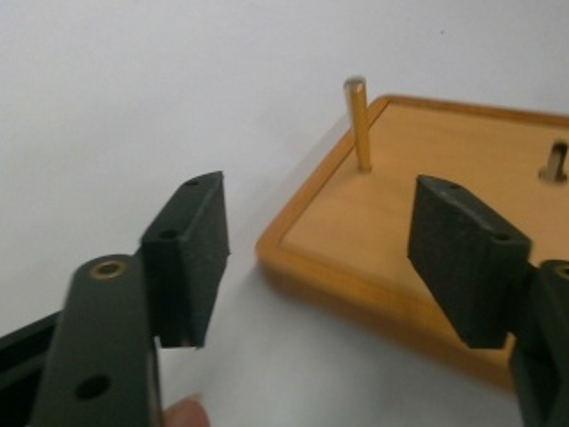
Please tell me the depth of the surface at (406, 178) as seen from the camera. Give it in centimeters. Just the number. 17.5
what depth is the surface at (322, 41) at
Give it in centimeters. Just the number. 24.1
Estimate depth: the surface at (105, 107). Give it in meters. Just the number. 0.184
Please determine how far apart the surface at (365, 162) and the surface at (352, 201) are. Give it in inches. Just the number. 0.9
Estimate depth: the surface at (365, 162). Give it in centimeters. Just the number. 17.7
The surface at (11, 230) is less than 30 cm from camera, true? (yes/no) Yes.
